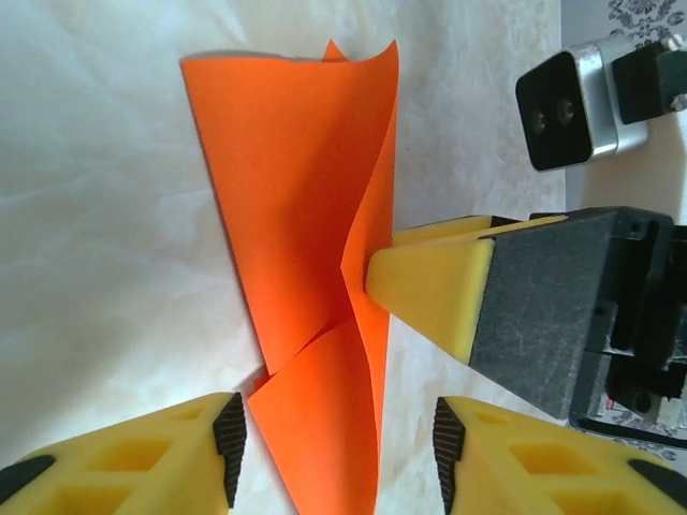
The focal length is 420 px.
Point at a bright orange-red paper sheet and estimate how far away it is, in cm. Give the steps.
Position in the image: (298, 133)
Edge pixels: (290, 60), (290, 494)
Span in the image = 494 - 60 = 434 px
Physical span: about 15.2 cm
Depth = focal length * physical span / span in the image = 420 * 15.2 / 434 = 14.7 cm
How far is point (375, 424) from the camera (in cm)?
15.2
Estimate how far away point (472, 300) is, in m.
0.114
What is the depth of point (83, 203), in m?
0.100
